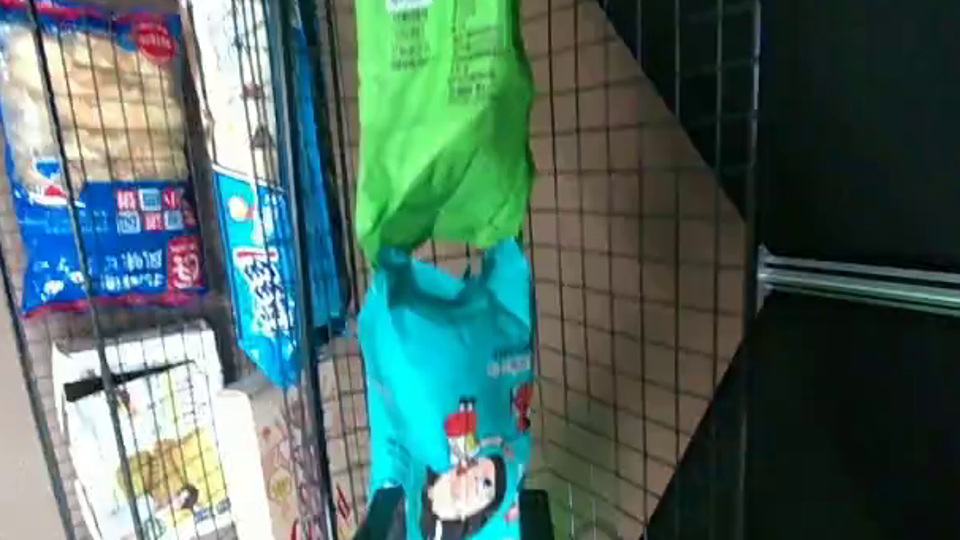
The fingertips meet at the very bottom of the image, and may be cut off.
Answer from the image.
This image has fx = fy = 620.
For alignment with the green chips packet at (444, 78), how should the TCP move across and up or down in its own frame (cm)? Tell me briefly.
It's 0.6 cm left and 11.2 cm up.
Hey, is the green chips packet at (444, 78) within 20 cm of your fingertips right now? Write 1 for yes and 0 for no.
1
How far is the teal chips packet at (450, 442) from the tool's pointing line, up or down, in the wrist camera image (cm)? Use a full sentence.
In the gripper frame, the vertical correction needed to align with the teal chips packet at (450, 442) is 1.5 cm up.
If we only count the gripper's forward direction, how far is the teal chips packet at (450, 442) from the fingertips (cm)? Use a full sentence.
The teal chips packet at (450, 442) lies ahead of the gripper tips, along the gripper axis, by 1.4 cm.
